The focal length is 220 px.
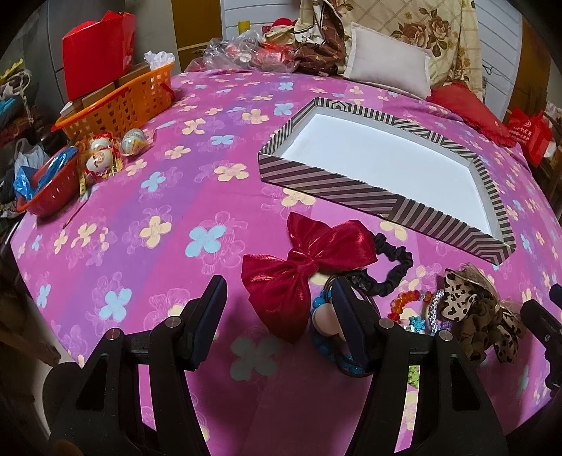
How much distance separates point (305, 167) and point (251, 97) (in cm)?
35.1

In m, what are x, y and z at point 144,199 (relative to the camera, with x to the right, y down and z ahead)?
(-0.165, -0.037, 0.230)

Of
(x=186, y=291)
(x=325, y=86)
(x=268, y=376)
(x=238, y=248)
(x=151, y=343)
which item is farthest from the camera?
(x=325, y=86)

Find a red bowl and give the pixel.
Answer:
(49, 196)

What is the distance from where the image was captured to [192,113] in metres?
0.39

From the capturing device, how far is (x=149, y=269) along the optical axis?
17.3cm

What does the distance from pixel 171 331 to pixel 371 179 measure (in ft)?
0.83

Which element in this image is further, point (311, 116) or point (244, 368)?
point (311, 116)

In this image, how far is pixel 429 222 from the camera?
17.8cm

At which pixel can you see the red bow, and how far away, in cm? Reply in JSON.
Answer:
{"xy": [309, 267], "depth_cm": 15.7}

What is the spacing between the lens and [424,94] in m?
0.62

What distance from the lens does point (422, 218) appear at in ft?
0.58

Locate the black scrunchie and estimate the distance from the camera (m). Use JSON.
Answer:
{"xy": [397, 267], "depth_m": 0.161}

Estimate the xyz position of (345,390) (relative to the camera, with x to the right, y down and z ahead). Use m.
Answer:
(0.047, 0.112, 0.114)

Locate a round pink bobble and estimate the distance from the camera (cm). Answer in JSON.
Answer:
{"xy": [325, 317], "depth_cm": 13.4}

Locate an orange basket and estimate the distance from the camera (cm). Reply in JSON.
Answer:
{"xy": [119, 105], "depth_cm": 28.7}

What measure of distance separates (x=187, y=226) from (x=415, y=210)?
224 millimetres

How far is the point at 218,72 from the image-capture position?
2.044 feet

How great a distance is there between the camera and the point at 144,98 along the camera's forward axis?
351 millimetres

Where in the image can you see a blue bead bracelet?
(318, 337)

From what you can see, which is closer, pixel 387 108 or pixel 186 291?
pixel 186 291

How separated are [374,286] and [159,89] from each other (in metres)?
0.56

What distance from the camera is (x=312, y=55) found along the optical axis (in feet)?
2.19
